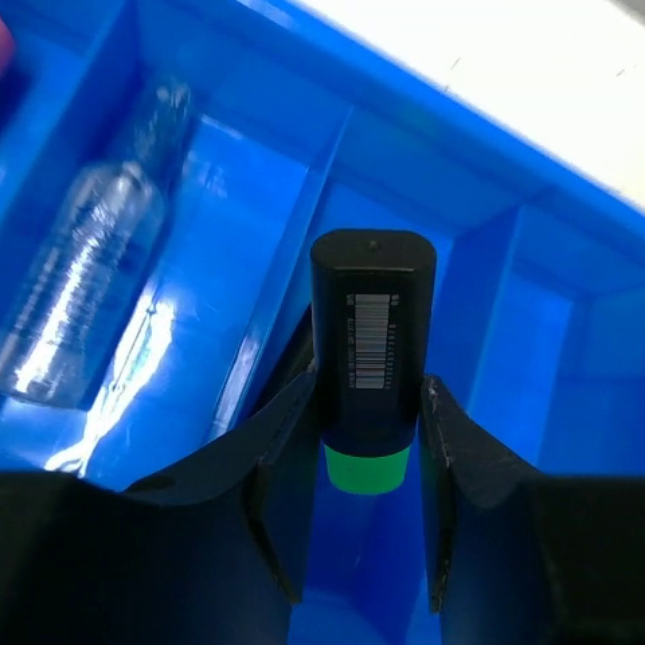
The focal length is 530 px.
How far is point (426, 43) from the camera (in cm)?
29.1
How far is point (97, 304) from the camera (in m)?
0.193
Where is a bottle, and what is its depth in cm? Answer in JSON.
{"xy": [47, 355], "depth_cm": 18.0}
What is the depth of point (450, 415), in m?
0.109
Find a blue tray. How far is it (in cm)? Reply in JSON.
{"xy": [570, 316], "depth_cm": 29.9}
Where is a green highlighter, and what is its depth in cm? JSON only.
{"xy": [374, 276], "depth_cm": 9.8}
